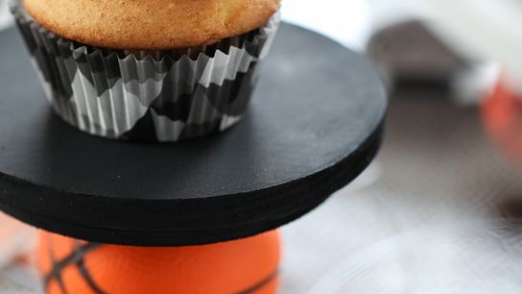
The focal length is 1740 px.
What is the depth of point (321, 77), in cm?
50.1
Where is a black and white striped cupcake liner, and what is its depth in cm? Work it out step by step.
Location: (147, 84)
Endpoints: (38, 72), (250, 89)
Apparent size = √((250 - 38)² + (89 - 72)²) = 213 px
Real size ≈ 5.7 cm
Depth = focal length · real size / apparent size = 1740 · 5.7 / 213 = 46.6 cm
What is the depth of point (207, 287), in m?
0.479
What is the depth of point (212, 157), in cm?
46.6
